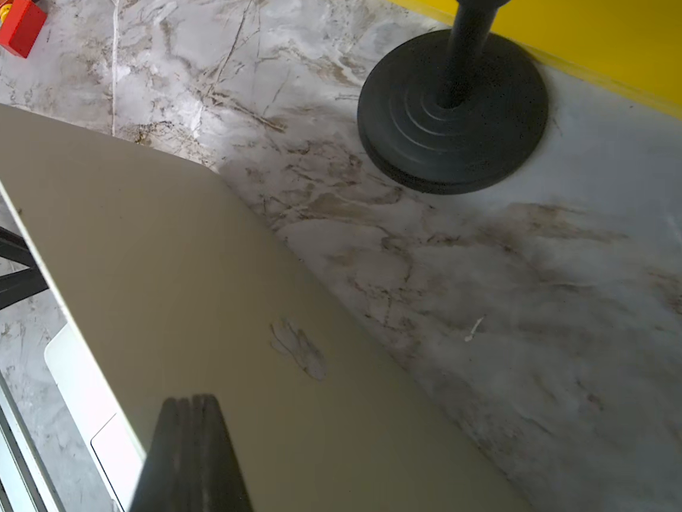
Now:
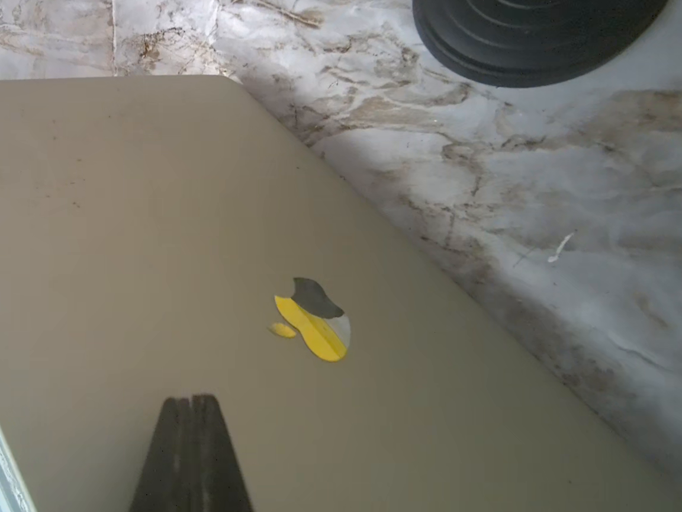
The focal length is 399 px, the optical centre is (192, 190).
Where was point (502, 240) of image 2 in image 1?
[429, 320]
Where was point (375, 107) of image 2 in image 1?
[328, 202]
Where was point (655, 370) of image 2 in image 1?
[549, 437]
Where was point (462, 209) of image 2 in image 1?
[397, 292]
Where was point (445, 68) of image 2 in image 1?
[382, 174]
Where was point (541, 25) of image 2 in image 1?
[451, 148]
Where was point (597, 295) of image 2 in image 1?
[503, 371]
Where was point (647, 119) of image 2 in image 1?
[534, 226]
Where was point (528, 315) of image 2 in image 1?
[450, 386]
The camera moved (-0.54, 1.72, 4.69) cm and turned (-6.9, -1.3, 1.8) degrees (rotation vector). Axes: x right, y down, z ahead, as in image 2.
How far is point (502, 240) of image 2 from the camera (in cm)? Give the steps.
Match in image 1: (429, 320)
Lens distortion: small, but non-square pixels can throw off triangulation
Depth ≈ 21.2 cm
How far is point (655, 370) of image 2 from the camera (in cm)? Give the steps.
Match in image 1: (549, 437)
Lens distortion: small, but non-square pixels can throw off triangulation
Depth ≈ 18.1 cm
